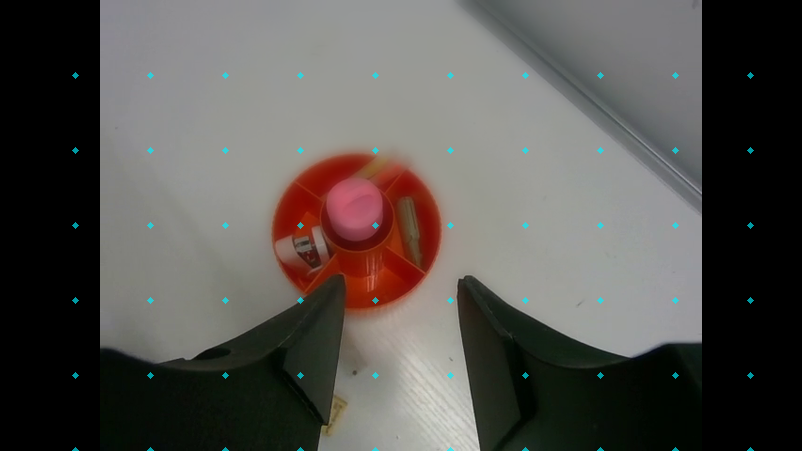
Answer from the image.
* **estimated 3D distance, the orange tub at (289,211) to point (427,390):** 0.224 m
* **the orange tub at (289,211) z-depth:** 0.346 m
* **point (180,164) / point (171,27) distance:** 0.213 m
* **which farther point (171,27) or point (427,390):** point (171,27)
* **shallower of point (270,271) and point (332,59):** point (270,271)
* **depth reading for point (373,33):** 0.526 m
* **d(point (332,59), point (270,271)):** 0.301 m
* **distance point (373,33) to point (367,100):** 0.118 m
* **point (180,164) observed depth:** 0.430 m
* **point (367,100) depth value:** 0.486 m
